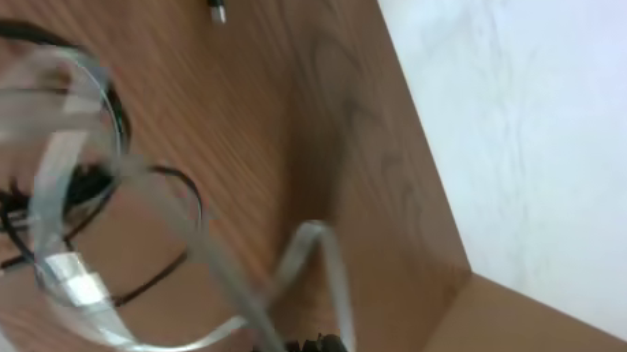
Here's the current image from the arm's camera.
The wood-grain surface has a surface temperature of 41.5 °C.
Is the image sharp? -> No, it's blurry overall, especially the pale, translucent loops in the foreground.
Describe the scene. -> A brown wood-grain surface fills much of the view, with a plain white area at the upper right. Blurry, pale translucent loops curve across the left and bottom, near some thin black cables. A small dark object with a light tip is at the top edge.
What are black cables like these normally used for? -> They normally carry electrical power or data between devices.
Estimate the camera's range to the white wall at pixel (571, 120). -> 20.3 inches
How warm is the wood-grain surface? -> 41.5 °C
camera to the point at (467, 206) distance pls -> 33.0 inches
